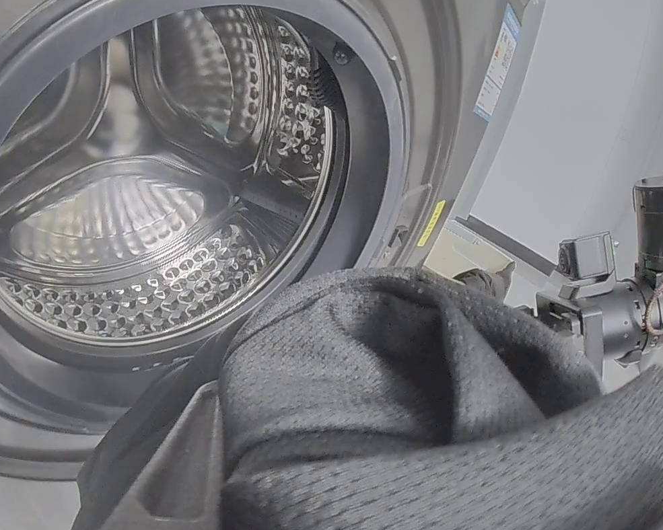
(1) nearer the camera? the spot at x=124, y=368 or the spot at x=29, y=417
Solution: the spot at x=29, y=417
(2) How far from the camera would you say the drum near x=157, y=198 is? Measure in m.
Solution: roughly 0.450 meters
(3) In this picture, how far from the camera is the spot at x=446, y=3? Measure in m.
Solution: roughly 0.209 meters
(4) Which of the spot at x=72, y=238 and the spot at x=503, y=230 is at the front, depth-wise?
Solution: the spot at x=72, y=238
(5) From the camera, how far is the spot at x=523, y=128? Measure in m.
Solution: roughly 2.142 meters
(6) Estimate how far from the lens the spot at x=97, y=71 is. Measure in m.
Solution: roughly 0.286 meters
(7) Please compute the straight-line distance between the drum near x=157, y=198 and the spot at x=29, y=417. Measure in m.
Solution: roughly 0.357 meters
